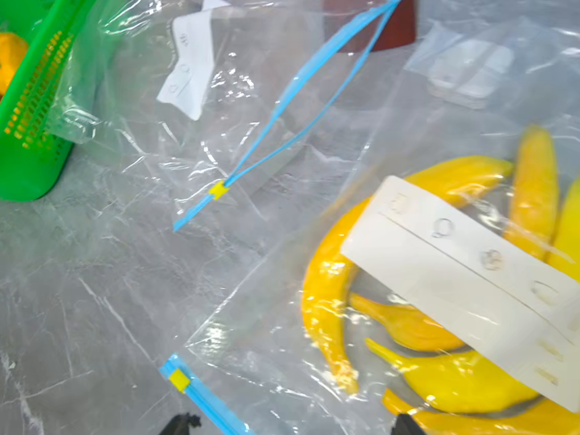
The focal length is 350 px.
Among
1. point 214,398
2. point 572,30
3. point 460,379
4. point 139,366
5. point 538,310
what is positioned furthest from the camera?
point 572,30

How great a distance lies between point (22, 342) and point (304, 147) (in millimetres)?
322

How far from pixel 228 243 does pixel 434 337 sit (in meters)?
0.18

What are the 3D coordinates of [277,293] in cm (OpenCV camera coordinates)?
(-1.0, 5.8, 28.2)

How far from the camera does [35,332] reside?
1.083 feet

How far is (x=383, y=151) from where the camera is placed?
1.027 ft

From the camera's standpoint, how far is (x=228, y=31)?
0.34 metres

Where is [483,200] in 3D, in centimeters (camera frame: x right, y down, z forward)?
(13.1, -1.1, 23.6)

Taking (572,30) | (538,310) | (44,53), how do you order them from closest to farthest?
(538,310) < (572,30) < (44,53)

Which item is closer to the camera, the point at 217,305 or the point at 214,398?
the point at 214,398

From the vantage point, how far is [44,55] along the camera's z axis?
372mm

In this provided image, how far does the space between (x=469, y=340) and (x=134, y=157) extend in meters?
0.37

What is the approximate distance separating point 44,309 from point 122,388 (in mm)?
126

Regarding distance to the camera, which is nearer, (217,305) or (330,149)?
(217,305)

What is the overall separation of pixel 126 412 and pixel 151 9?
377mm

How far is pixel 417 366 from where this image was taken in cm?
21.7

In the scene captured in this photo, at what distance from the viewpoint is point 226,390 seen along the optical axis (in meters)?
0.26

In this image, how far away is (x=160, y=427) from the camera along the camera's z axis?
26.1 cm

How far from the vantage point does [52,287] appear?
0.35m

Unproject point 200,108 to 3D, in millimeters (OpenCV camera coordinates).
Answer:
(-93, -106, 368)

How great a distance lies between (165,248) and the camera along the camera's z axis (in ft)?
1.08

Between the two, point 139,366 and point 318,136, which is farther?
point 318,136

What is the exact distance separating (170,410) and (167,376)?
0.088 feet
